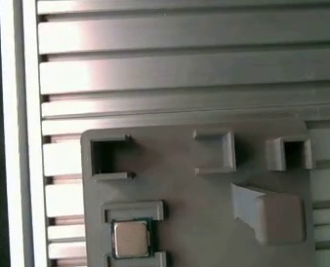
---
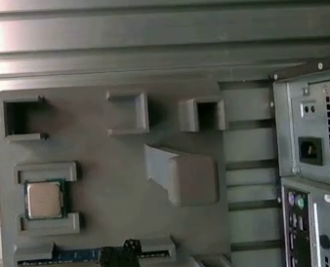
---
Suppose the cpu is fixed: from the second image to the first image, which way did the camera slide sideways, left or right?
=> left
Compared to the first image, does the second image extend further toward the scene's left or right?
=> right
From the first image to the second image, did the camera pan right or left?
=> right
